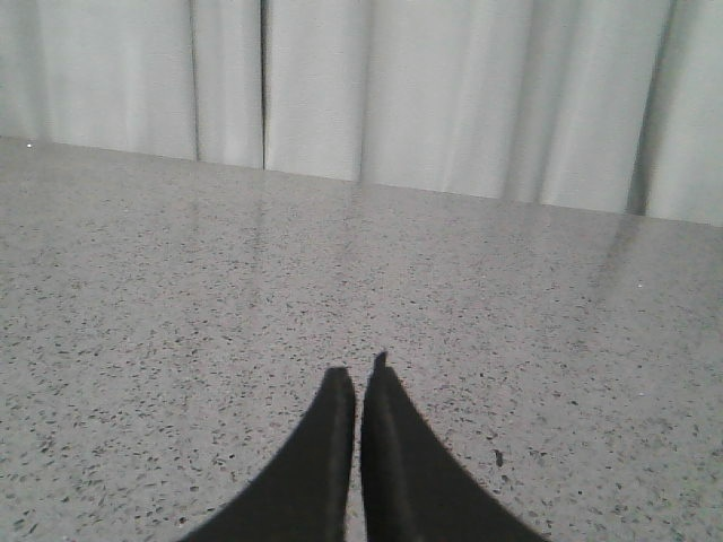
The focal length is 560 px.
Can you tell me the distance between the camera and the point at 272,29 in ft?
1.815

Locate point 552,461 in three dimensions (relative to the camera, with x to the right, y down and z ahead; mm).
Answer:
(80, 90, 237)

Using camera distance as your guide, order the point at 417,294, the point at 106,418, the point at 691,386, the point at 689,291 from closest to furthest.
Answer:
the point at 106,418 < the point at 691,386 < the point at 417,294 < the point at 689,291

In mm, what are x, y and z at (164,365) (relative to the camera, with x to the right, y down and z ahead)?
(-96, 56, 270)

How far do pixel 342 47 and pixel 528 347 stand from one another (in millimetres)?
367

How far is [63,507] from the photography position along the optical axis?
0.629ft

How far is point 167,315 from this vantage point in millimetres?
312

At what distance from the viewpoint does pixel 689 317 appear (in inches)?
15.12

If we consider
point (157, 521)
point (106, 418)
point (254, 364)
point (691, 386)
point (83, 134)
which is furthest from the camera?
point (83, 134)

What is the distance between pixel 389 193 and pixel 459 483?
51.3 centimetres

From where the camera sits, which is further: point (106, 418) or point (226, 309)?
point (226, 309)

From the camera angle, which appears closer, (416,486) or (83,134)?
(416,486)

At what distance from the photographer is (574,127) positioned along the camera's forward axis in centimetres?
57.7

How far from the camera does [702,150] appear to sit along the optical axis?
580mm

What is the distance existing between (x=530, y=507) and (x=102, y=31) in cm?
58.5

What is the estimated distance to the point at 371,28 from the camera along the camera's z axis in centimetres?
57.8

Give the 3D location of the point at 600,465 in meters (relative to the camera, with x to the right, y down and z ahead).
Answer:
(0.101, 0.092, 0.238)

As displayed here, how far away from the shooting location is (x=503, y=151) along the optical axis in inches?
23.26

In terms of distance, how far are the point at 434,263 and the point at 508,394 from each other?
0.158 m

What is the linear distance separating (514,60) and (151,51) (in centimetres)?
36.7

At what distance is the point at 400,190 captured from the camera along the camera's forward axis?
592mm

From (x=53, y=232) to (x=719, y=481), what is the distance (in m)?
0.422

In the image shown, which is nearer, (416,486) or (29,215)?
(416,486)
